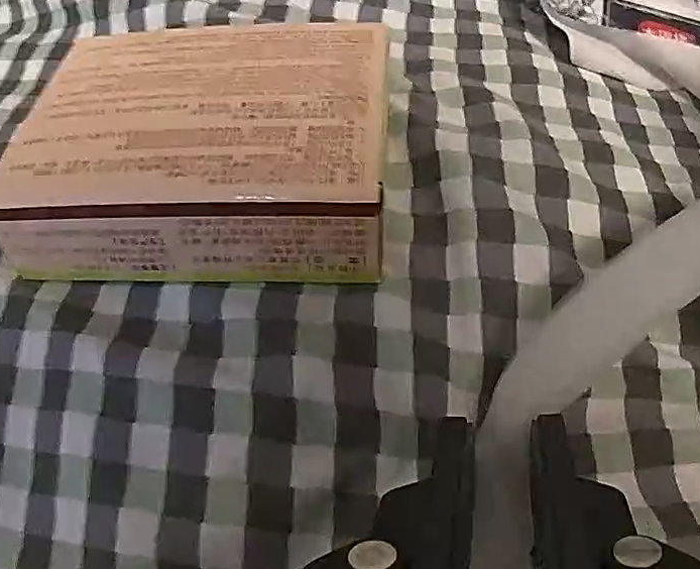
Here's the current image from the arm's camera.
How far would I have to move to get from the long white foam strip at (650, 285) to the checkered bedsheet at (117, 496) in a straight line? In m, please.
0.140
the depth at point (692, 347)? In m, please.
0.139
Give me the range from the camera to the long white foam strip at (650, 285). In m, please.
0.148
At what distance from the camera does the tan box at (197, 161) appear? In m, please.
0.139
Could you estimate how far the checkered bedsheet at (117, 496) is from the camera? In m, please.
0.124
